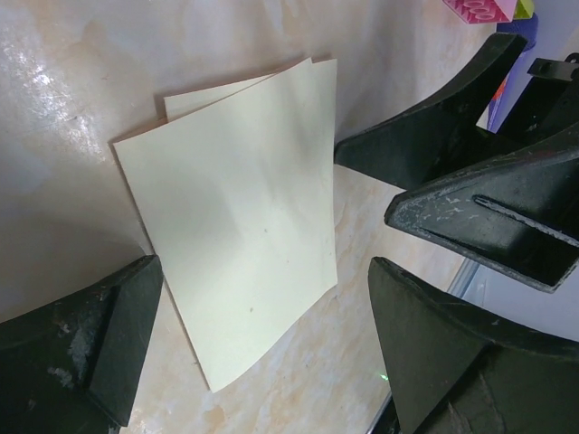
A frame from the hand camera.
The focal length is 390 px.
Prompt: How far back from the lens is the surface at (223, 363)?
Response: That's 0.203m.

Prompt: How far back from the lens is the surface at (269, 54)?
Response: That's 0.168m.

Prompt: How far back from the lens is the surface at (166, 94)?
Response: That's 0.135m.

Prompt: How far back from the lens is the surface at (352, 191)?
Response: That's 0.261m.

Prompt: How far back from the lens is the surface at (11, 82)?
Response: That's 0.097m.

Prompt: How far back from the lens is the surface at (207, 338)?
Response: That's 0.188m.

